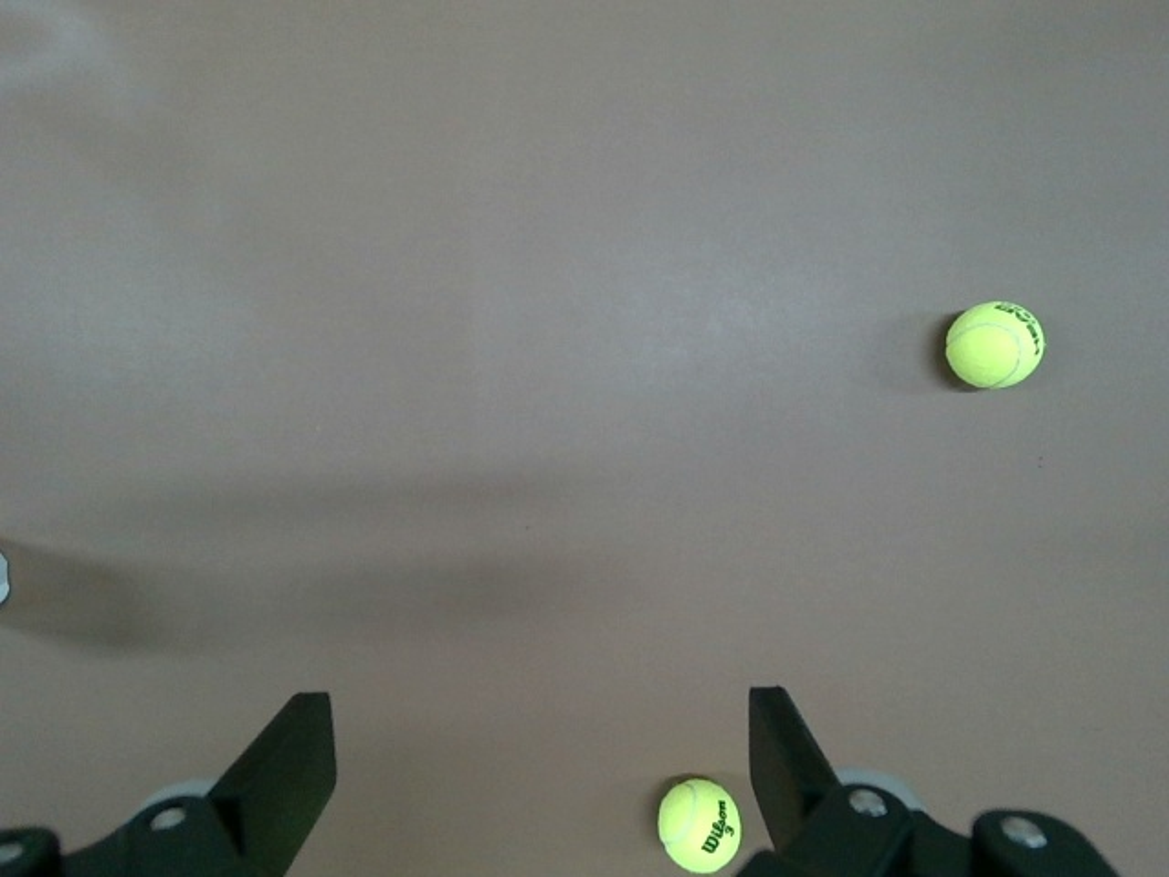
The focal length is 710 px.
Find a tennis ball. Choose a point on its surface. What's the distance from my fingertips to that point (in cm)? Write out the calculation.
Where the fingertips would meet: at (542, 698), depth ≈ 16.4 cm
Tennis ball: at (700, 823), depth ≈ 56.3 cm
Ahead = object depth − fingertip depth = 56.3 − 16.4 = 39.9 cm
Right of the fingertips ≈ 10.0 cm
Down from the fingertips ≈ 24.6 cm
Straight-line distance = √(ahead² + right² + down²) = √(39.9² + 10.0² + 24.6²) = 47.9 cm
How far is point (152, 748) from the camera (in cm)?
62.3
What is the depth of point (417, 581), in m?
0.605
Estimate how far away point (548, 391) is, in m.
0.587
